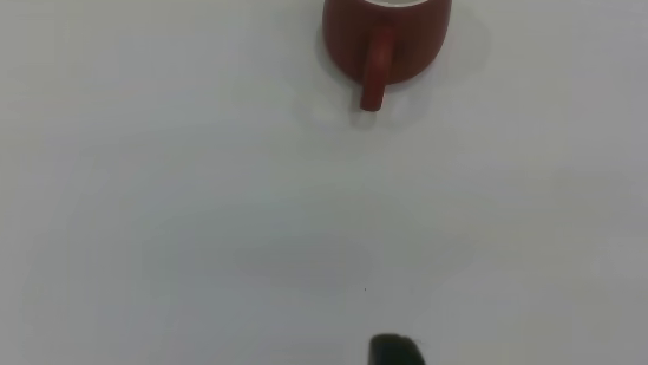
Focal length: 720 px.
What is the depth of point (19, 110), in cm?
54.4
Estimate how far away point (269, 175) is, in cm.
51.8
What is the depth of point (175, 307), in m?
0.474
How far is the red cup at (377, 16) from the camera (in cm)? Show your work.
Physical size ≈ 9.1 cm
Edge pixels: (324, 6), (447, 30)
Size in pixels = √((447 − 324)² + (30 − 6)²) = 125 px
Distance = focal length × physical size ÷ size in pixels = 720 × 9.1 ÷ 125 = 52.4 cm
